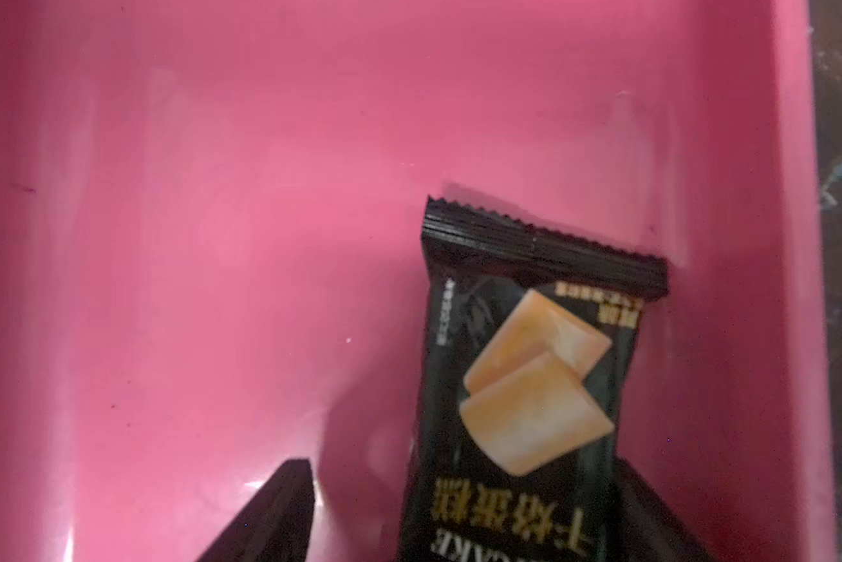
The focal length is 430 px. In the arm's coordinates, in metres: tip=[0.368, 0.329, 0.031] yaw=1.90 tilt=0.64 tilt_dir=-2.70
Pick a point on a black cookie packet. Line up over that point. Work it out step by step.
Black cookie packet: pixel (526, 388)
Spot straight below the gripper: (452, 481)
Error right in the image ≈ 0.015 m
Error up in the image ≈ 0.020 m
Image right, in the arm's axes = (cos(yaw), sin(yaw)) = (cos(1.90), sin(1.90)) = (-0.323, 0.946)
Image up, in the arm's axes = (-sin(yaw), cos(yaw)) = (-0.946, -0.323)
Move = error right × image right + error up × image up = 0.015 × (-0.323, 0.946) + 0.020 × (-0.946, -0.323) = (-0.024, 0.008) m
Target = tip + move = (0.368, 0.329) + (-0.024, 0.008) = (0.344, 0.337) m
Length of the move = √((-0.024)² + 0.008²) = 0.025 m
Already lined up (within 0.02 m)? 0.025 ≥ 0.02, so no
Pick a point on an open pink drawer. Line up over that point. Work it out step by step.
Open pink drawer: pixel (178, 189)
Spot straight below the gripper: (452, 481)
Error right in the image ≈ -0.071 m
Error up in the image ≈ 0.062 m
Image right, in the arm's axes = (cos(yaw), sin(yaw)) = (cos(1.90), sin(1.90)) = (-0.323, 0.946)
Image up, in the arm's axes = (-sin(yaw), cos(yaw)) = (-0.946, -0.323)
Move = error right × image right + error up × image up = -0.071 × (-0.323, 0.946) + 0.062 × (-0.946, -0.323) = (-0.036, -0.087) m
Target = tip + move = (0.368, 0.329) + (-0.036, -0.087) = (0.332, 0.242) m
Length of the move = √((-0.036)² + (-0.087)²) = 0.094 m
Already lined up (within 0.02 m)? 0.094 ≥ 0.02, so no
